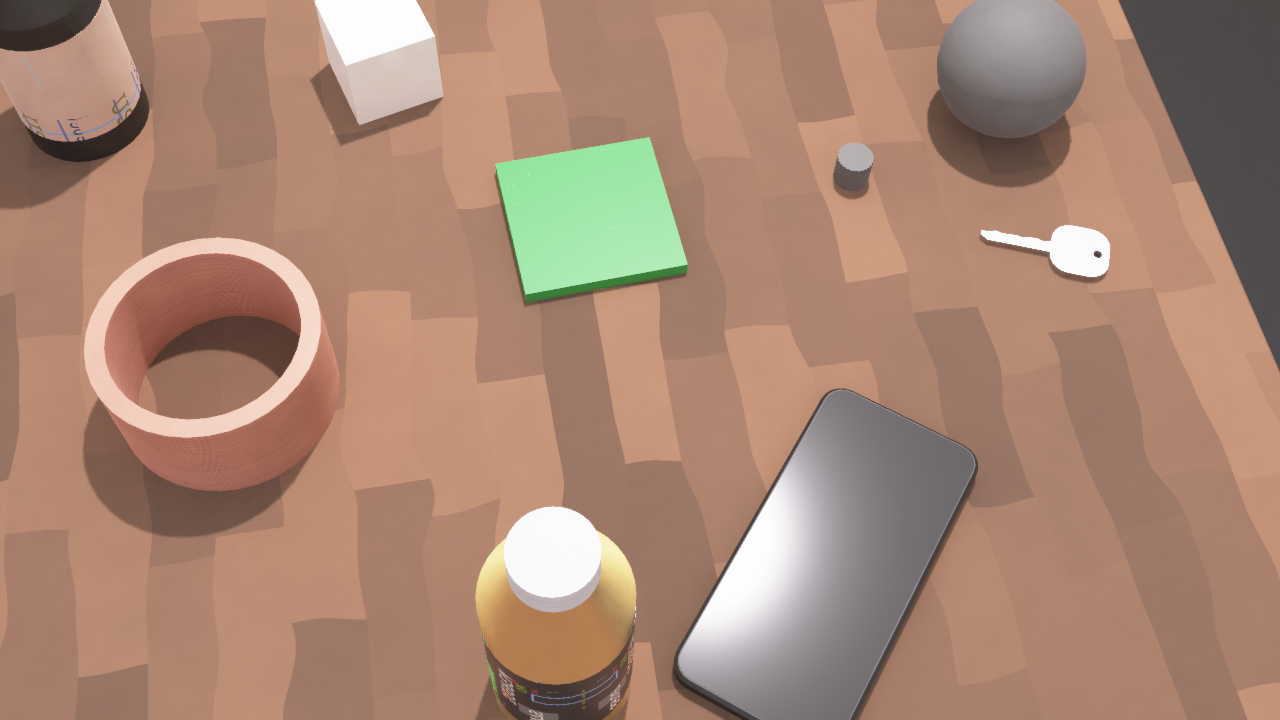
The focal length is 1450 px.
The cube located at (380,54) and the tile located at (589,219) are five inches apart.
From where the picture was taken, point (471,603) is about twenty-two inches away.
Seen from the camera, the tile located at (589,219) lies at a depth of twenty-six inches.
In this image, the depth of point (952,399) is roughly twenty-four inches.
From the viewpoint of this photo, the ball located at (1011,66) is twenty-five inches away.
